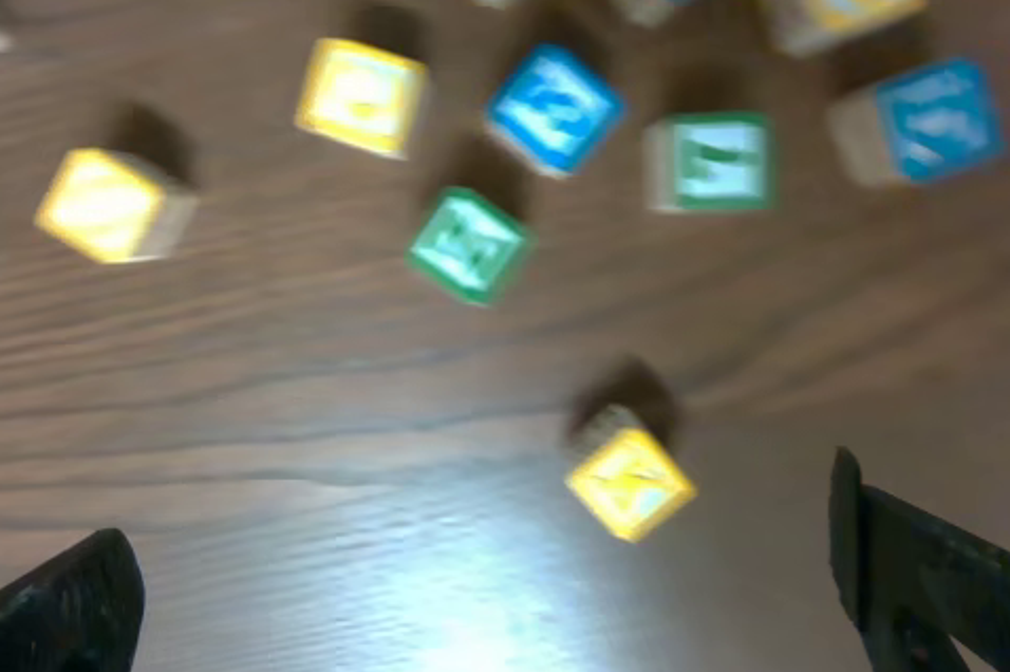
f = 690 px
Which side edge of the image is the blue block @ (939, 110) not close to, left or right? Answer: left
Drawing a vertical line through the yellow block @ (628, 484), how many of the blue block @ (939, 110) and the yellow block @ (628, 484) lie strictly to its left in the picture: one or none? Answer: none
